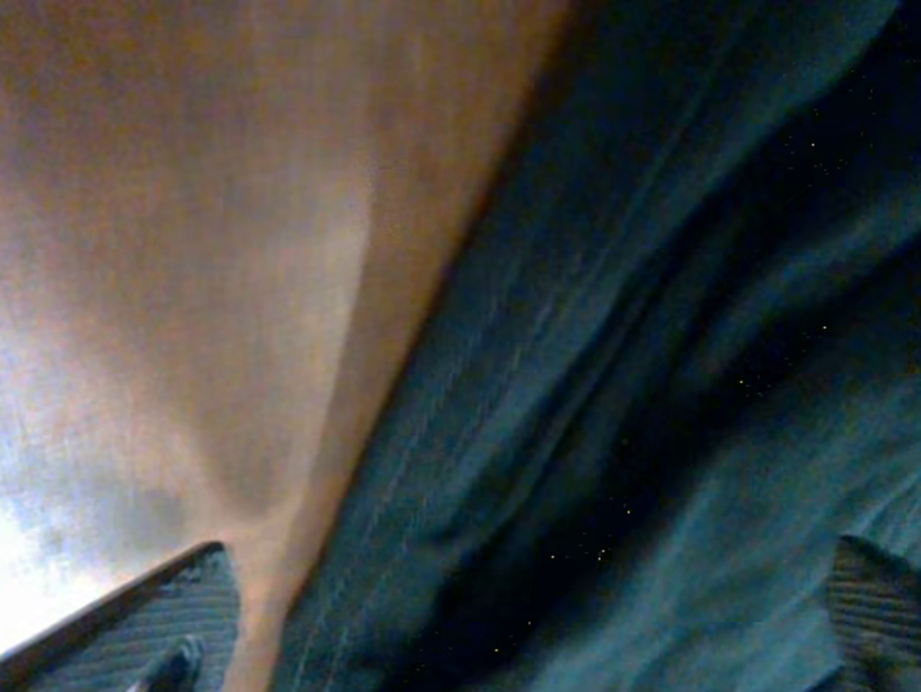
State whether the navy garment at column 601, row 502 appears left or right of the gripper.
right
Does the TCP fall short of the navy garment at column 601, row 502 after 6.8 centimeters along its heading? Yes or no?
No.
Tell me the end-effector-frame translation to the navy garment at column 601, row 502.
Right by 1.5 centimeters, down by 2.2 centimeters, forward by 4.3 centimeters.
